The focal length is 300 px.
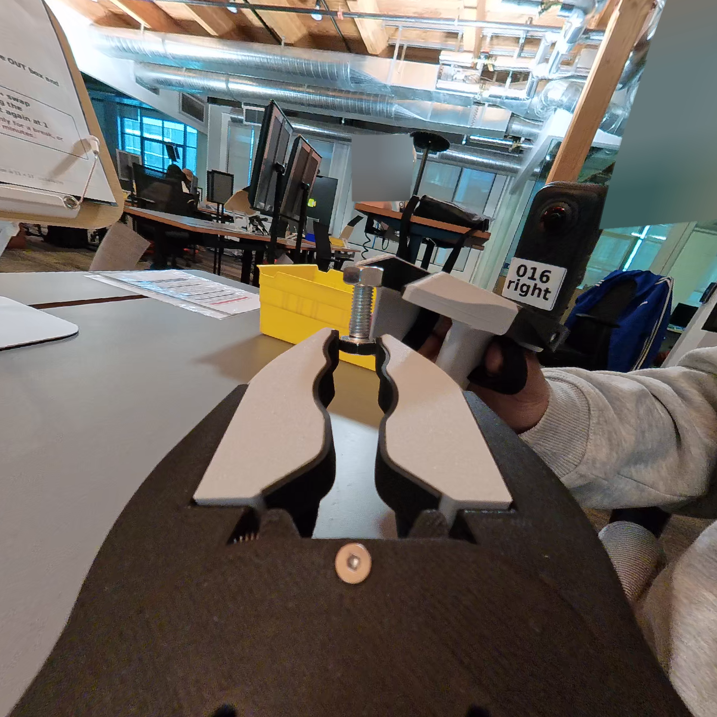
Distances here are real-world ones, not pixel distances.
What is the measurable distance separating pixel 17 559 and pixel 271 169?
1.212m

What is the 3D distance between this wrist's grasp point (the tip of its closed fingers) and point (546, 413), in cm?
18.1

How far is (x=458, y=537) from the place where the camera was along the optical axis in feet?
0.206

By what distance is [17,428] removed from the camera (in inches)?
8.17

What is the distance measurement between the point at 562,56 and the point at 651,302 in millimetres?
2470

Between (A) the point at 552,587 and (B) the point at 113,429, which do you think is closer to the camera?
(A) the point at 552,587

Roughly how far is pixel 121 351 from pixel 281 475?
1.189 feet

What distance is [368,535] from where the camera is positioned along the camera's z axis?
19.4 centimetres

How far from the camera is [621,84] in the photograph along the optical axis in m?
2.482

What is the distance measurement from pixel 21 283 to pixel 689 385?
2.732 ft

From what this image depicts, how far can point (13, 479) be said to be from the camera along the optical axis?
0.572 feet

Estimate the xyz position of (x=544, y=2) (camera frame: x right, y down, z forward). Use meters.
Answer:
(1.252, -2.400, 2.027)

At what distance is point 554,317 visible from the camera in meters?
0.214

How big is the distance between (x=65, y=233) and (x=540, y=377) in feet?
17.403

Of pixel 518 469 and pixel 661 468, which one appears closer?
pixel 518 469

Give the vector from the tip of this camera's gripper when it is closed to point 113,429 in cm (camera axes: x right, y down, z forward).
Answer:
(-18.3, 6.3, 8.2)

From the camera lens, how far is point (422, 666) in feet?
0.131

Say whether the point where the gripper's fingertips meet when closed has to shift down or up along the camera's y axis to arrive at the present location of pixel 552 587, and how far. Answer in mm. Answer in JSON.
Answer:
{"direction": "down", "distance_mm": 48}

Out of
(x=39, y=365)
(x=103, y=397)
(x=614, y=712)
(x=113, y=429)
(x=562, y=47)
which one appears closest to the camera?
(x=614, y=712)

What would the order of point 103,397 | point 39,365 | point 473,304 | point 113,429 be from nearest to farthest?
point 473,304 < point 113,429 < point 103,397 < point 39,365

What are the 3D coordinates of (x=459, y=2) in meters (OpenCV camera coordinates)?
(1.051, -3.696, 3.119)

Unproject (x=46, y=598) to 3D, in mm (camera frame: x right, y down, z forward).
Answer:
(-135, 104, 130)

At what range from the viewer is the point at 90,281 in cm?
52.2

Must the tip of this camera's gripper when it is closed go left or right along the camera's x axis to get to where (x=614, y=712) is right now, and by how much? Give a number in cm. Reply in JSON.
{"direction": "right", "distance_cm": 3.2}

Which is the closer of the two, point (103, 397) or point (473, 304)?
point (473, 304)

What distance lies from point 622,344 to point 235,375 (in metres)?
2.186

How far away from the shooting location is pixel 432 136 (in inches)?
107.56
